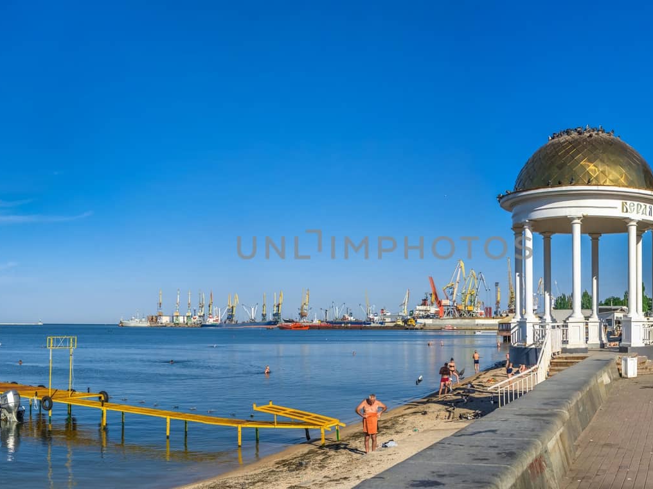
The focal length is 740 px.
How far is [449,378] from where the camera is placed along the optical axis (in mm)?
32549

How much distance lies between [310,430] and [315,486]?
39.3 ft

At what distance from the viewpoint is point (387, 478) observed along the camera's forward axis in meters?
5.93

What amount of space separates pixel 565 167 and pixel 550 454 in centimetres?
2032

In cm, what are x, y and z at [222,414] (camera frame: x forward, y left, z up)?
(3513, 488, -801)

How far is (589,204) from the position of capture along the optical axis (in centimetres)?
2638

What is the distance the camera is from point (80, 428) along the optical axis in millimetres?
31208

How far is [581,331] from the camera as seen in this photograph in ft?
88.1

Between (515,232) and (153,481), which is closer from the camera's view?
(153,481)

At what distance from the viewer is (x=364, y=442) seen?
2168cm

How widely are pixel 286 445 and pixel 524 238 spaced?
39.1 ft

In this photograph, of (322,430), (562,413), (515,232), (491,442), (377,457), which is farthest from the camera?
(515,232)

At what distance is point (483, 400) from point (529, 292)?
14.9ft

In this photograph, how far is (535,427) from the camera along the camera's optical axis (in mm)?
8347

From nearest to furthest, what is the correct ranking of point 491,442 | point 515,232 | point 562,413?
point 491,442 → point 562,413 → point 515,232

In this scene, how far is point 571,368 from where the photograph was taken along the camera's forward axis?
17624 millimetres

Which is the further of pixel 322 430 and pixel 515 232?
pixel 515 232

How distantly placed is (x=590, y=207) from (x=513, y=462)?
21.8m

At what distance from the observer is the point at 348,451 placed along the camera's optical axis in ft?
68.5

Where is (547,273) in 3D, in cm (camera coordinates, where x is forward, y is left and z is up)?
(3094, -950, -123)

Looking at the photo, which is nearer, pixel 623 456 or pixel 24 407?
pixel 623 456

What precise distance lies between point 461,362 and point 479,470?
230 feet

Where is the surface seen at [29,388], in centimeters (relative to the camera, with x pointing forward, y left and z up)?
(3612, 1406, -685)
